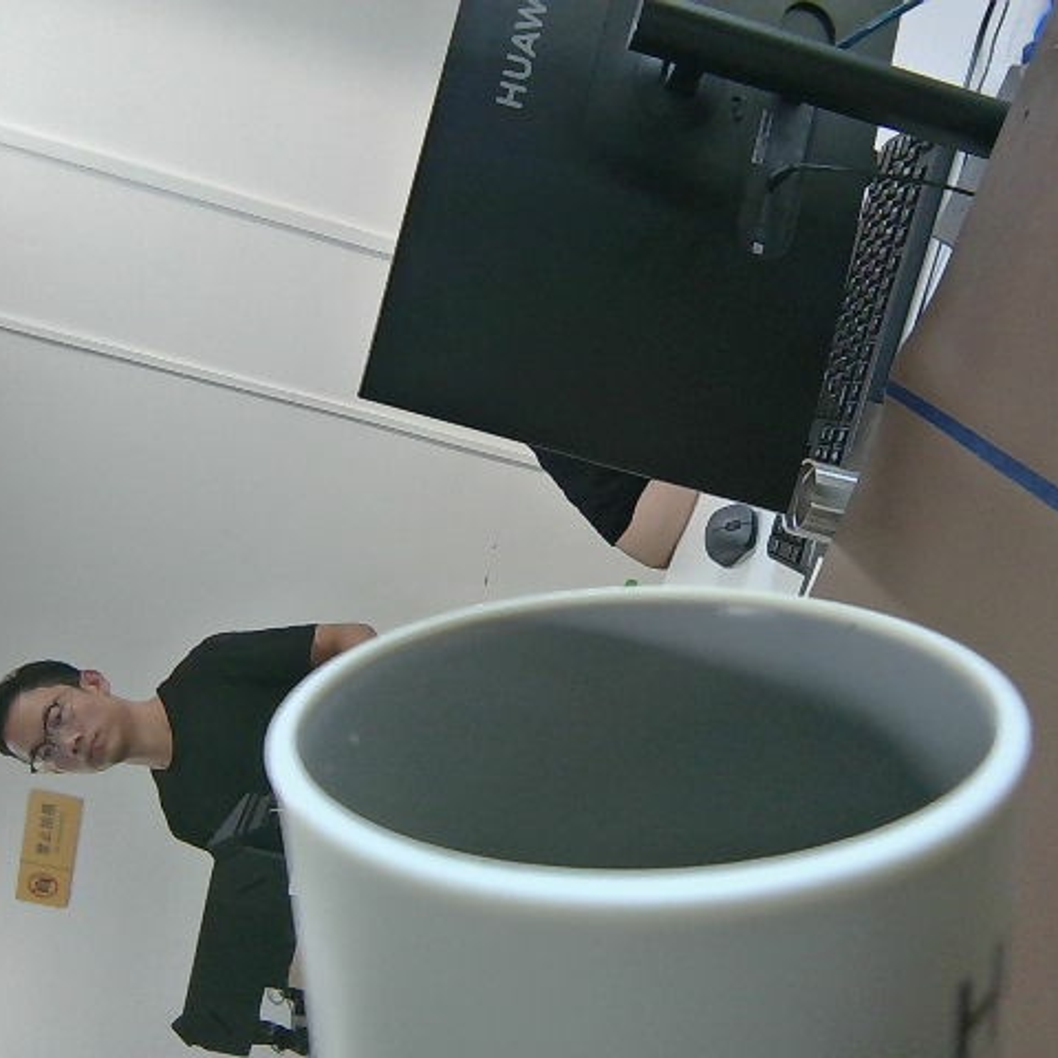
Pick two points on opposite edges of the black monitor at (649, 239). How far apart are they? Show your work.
Actual size: about 31.1 cm
Edge pixels: (414, 178), (840, 290)
Size in pixels = sqrt((840 - 414)^2 + (290 - 178)^2) = 440 px
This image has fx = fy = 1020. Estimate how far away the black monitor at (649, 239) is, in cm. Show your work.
Depth = focal length * actual size / size in pixels = 1020 * 31.1 / 440 = 72.1 cm
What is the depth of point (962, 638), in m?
0.541
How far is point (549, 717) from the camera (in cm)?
15.0
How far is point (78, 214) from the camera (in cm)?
242.1
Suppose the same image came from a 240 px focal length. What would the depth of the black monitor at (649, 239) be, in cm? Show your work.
Depth = focal length * actual size / size in pixels = 240 * 31.1 / 440 = 17.0 cm
